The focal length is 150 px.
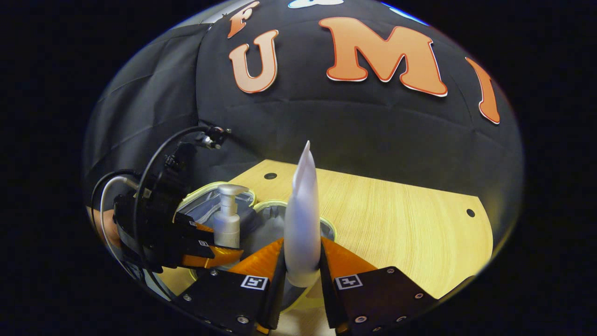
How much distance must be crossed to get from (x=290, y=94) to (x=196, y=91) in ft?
1.962

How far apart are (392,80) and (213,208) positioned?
64.9 centimetres

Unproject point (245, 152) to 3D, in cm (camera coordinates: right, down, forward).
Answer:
(-28.9, -12.1, 75.0)

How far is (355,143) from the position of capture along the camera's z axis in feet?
1.547

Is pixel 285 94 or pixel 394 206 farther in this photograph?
pixel 285 94

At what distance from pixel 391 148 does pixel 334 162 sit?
0.224 metres

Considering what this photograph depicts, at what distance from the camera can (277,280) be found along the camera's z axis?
0.229 feet

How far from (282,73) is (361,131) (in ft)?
1.130

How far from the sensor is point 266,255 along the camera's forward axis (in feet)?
0.341

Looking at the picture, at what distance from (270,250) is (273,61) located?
582 millimetres

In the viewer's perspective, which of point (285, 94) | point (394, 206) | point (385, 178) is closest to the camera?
point (394, 206)

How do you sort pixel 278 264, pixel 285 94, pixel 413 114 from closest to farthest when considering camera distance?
pixel 278 264 → pixel 413 114 → pixel 285 94

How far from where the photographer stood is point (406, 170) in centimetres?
43.8

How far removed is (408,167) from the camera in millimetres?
425

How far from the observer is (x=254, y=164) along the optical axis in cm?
77.9

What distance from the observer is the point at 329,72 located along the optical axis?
0.343 m

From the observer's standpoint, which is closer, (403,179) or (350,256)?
(350,256)

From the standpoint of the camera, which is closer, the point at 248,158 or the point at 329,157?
the point at 329,157

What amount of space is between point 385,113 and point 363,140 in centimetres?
12.9

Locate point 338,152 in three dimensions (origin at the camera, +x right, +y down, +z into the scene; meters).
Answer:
(0.141, -0.081, 0.526)

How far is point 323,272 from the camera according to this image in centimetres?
8.0

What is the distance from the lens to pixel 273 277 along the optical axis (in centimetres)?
7.3

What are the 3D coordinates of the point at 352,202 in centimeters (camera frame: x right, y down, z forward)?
(16.0, 10.3, 43.1)
